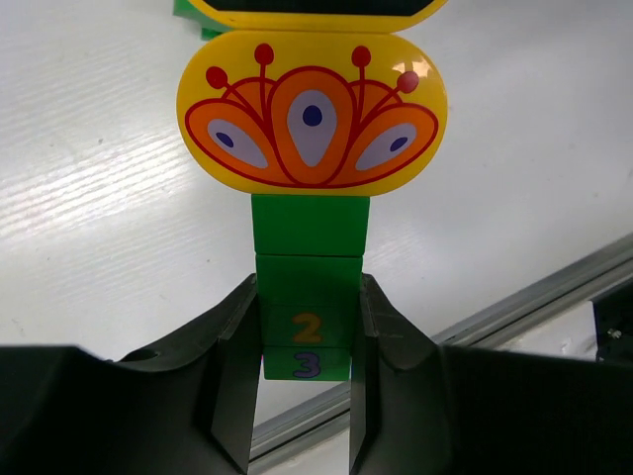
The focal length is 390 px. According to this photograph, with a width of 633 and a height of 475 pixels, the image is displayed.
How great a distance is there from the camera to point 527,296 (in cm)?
39.5

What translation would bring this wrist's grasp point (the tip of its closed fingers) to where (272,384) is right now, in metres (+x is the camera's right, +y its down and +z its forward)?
(-0.032, 0.108, 0.187)

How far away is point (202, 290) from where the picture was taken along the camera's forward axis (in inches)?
11.89

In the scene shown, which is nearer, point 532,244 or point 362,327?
point 362,327

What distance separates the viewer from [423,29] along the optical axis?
0.308 meters

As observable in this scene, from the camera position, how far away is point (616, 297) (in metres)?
0.414

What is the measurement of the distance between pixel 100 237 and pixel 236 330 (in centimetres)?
22.4

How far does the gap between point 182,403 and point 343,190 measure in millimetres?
65

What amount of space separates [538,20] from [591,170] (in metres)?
0.155

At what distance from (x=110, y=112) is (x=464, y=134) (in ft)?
0.915

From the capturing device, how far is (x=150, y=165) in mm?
274

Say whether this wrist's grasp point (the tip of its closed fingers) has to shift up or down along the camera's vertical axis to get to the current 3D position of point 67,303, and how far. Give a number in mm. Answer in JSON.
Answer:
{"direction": "down", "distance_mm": 28}

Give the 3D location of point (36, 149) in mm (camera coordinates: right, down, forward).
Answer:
(-185, -60, 253)

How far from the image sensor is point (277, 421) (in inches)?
13.54

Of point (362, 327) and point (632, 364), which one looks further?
point (362, 327)

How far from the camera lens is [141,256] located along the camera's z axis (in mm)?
285

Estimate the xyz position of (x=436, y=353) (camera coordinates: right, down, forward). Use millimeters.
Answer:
(12, 11, 37)

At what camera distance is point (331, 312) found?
0.128 meters

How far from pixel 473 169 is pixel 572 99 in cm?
12.2

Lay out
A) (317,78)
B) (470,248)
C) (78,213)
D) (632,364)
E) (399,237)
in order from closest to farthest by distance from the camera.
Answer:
1. (632,364)
2. (317,78)
3. (78,213)
4. (399,237)
5. (470,248)

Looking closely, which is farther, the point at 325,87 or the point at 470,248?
the point at 470,248

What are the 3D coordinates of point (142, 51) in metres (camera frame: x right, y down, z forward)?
(-0.117, -0.127, 0.259)

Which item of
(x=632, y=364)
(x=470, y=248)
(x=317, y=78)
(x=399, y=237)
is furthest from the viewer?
(x=470, y=248)

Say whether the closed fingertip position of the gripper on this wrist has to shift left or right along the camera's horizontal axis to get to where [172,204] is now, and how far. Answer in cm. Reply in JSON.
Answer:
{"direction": "left", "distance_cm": 9.9}

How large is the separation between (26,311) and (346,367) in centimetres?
25.3

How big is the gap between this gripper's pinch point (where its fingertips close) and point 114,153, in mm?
194

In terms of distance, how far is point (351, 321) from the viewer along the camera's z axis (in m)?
0.097
